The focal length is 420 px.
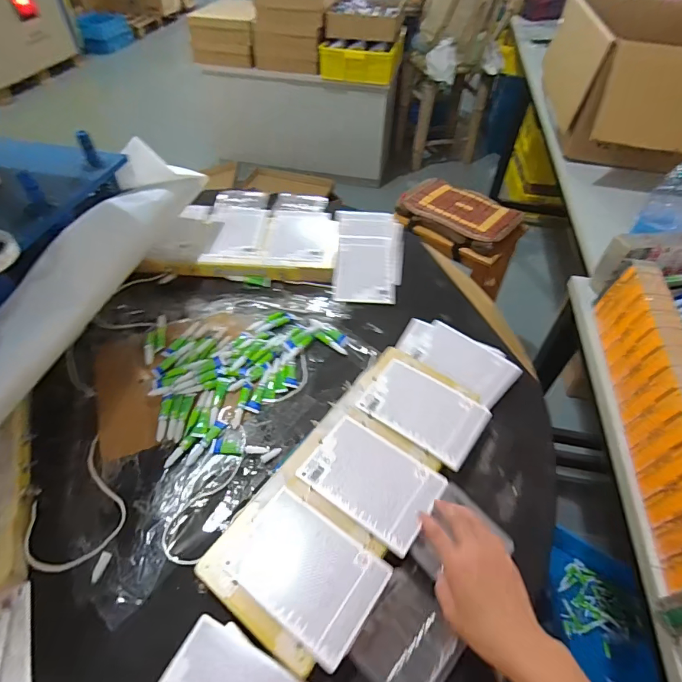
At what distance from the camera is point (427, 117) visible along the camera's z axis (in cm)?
248.4

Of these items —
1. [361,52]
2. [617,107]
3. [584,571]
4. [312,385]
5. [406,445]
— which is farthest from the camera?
[361,52]

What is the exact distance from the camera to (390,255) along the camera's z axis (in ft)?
2.90

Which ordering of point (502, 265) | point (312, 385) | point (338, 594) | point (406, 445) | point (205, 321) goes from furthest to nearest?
point (502, 265), point (205, 321), point (312, 385), point (406, 445), point (338, 594)

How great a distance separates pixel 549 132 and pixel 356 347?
1.11 metres

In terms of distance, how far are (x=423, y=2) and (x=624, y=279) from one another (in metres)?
2.32

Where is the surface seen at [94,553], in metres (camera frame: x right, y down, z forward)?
(-0.305, 0.262, 0.524)

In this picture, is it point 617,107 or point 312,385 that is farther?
point 617,107

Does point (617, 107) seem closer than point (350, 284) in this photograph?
No

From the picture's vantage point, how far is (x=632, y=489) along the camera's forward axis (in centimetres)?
59.9

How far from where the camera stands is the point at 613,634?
1.12 metres

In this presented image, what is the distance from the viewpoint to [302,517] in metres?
0.53

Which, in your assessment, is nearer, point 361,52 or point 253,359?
point 253,359

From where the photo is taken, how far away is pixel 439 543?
43.2 centimetres

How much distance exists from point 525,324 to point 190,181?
215.7 centimetres

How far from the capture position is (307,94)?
7.519 feet

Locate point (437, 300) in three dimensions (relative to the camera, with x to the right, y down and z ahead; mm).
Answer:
(190, -80, 840)

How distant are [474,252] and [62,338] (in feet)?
3.49

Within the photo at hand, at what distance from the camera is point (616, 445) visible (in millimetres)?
650

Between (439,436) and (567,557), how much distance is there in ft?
3.23

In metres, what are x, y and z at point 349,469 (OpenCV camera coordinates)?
(0.011, 0.172, 0.567)

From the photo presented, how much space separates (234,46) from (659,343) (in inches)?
92.86

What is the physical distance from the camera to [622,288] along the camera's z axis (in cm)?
76.3
